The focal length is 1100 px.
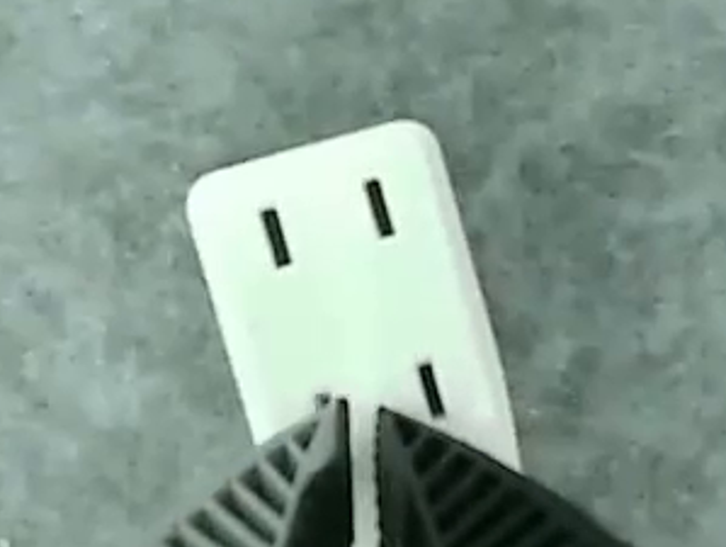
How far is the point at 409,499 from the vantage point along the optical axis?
112 millimetres

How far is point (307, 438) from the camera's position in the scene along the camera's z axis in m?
0.118

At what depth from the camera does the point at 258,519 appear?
0.343 ft

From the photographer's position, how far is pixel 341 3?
15.3cm

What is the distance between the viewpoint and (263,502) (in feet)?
0.355

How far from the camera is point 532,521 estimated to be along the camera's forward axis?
0.103 meters

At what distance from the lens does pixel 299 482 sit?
110mm

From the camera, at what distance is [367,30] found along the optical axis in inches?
6.06
